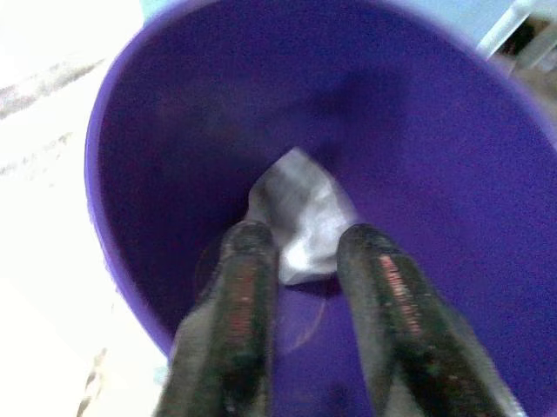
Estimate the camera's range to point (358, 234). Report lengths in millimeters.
Point (358, 234) sits about 93 millimeters away.
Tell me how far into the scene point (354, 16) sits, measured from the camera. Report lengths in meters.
I'd say 0.261 meters.
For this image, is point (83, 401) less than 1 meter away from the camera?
yep
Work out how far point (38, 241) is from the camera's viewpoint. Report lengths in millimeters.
It's 671 millimeters away.
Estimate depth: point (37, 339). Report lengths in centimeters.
About 60.2 centimeters from the camera.
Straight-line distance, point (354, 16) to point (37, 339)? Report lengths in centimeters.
I'd say 69.0 centimeters.
